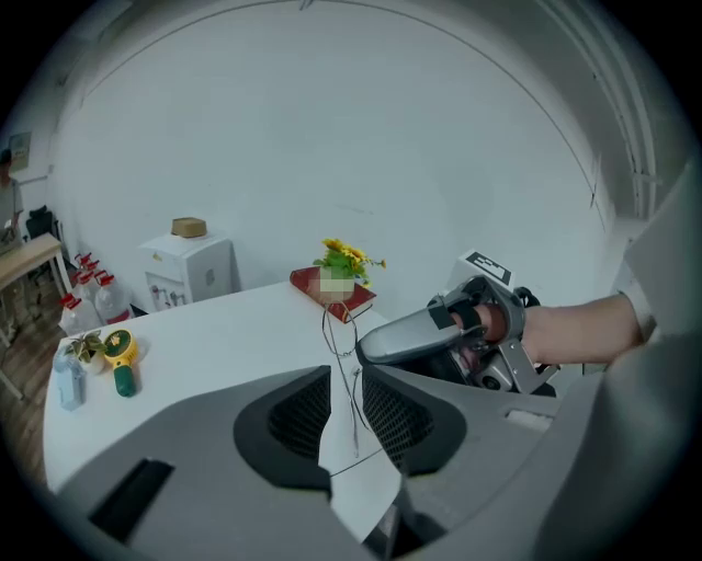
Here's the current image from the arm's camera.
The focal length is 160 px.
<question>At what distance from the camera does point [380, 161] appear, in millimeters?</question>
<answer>567 mm</answer>
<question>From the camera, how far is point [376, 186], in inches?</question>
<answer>24.0 in</answer>
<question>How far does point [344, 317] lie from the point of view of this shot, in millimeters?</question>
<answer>480 mm</answer>
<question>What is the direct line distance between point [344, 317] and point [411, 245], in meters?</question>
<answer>0.467 m</answer>
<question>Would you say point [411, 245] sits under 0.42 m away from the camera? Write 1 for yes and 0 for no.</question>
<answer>0</answer>
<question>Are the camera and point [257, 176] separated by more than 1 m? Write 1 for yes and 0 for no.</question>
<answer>0</answer>
